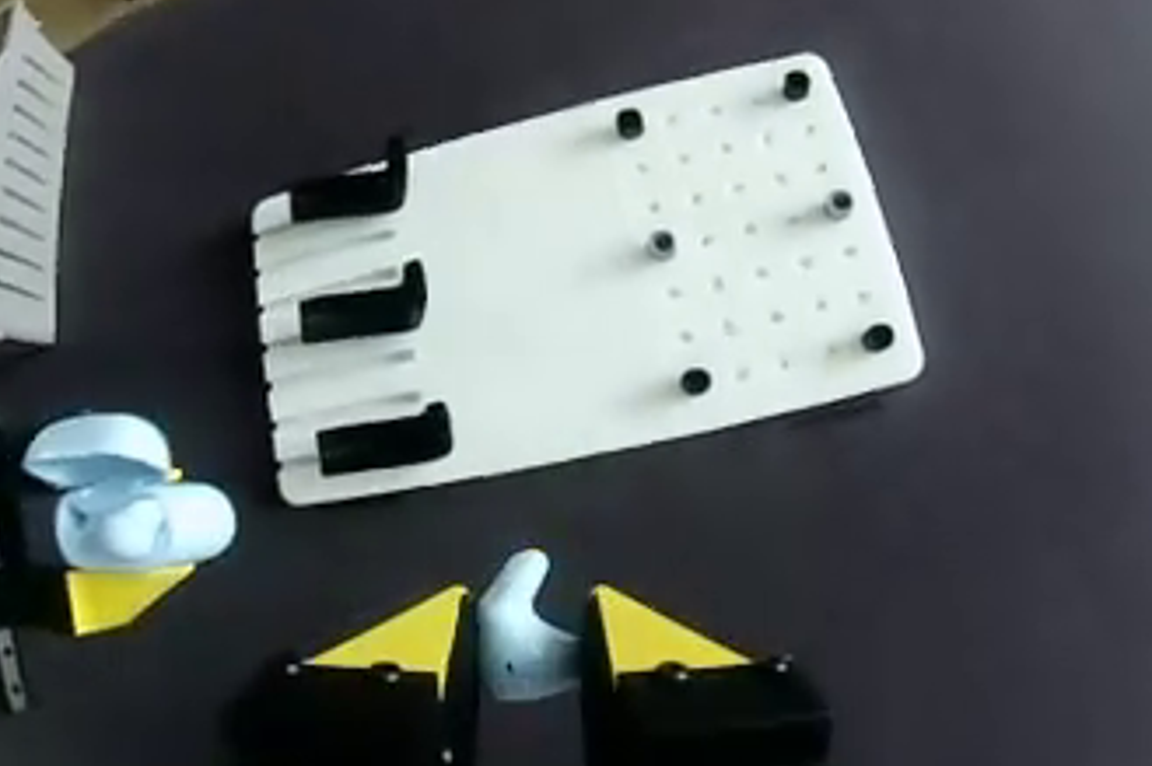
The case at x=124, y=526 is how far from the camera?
approx. 15.9 centimetres

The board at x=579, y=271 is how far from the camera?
approx. 32.3 centimetres

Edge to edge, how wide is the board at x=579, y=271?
approx. 16.0 centimetres

